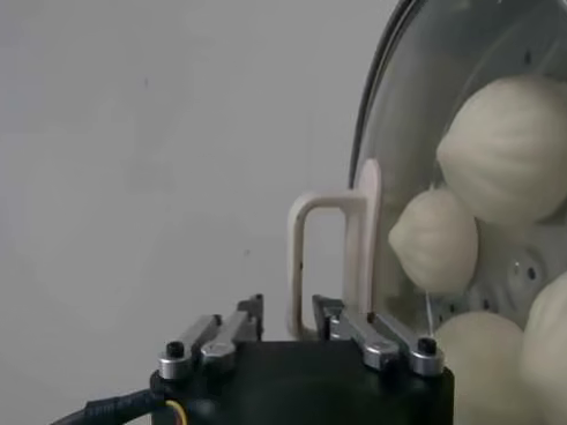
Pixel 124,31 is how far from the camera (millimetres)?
477
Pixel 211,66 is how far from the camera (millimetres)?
490
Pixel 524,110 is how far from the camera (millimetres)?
191
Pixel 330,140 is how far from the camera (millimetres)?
515
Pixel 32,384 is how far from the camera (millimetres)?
561
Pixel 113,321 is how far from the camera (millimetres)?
547
